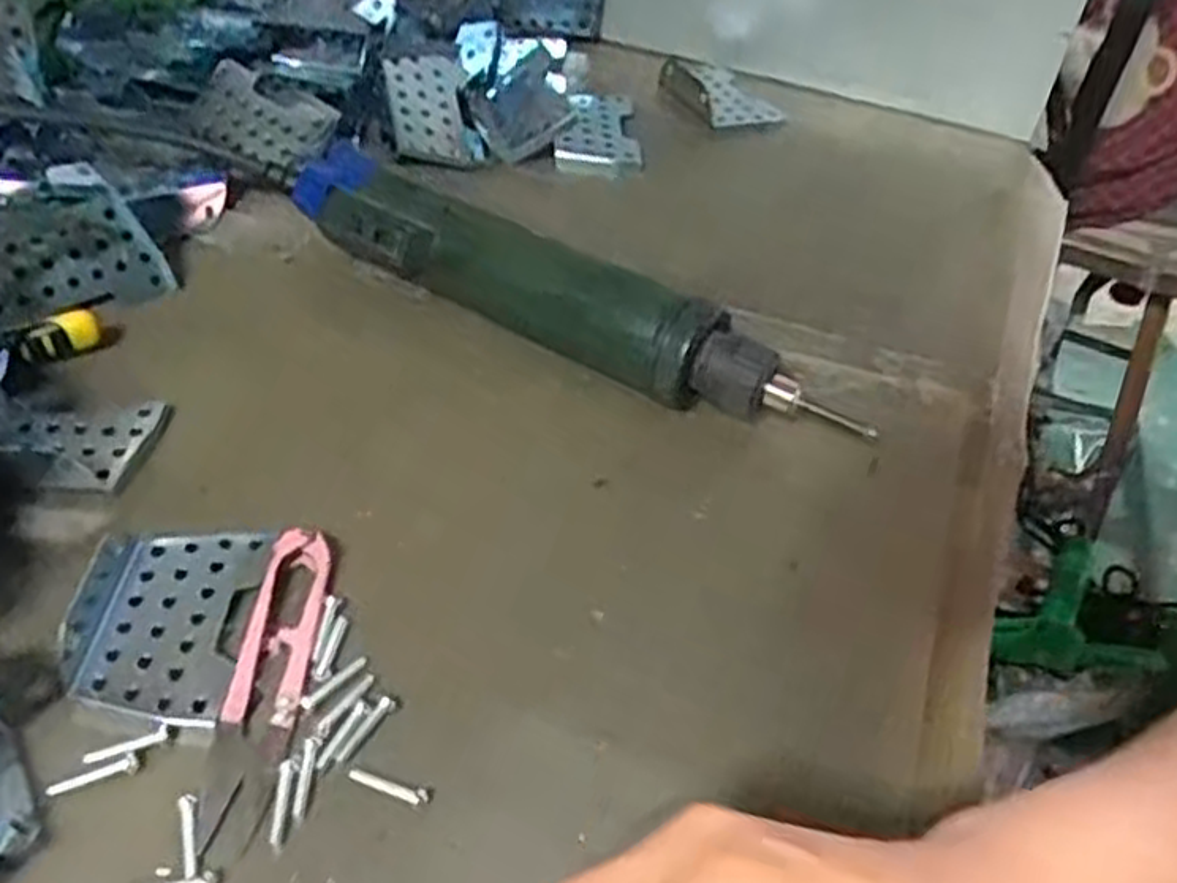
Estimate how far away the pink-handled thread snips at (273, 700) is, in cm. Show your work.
Edge pixels: (313, 530), (212, 869)
True size across the view ≈ 10.5 cm
Size in pixels = √((313 - 212)² + (869 - 530)²) = 354 px
Focal length ≈ 1040 px
Depth = focal length · true size / size in pixels = 1040 · 10.5 / 354 = 30.8 cm
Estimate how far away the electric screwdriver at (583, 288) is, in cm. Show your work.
Edge pixels: (306, 166), (874, 439)
True size across the view ≈ 25.7 cm
Size in pixels = √((874 - 306)² + (439 - 166)²) = 630 px
Depth = focal length · true size / size in pixels = 1040 · 25.7 / 630 = 42.4 cm
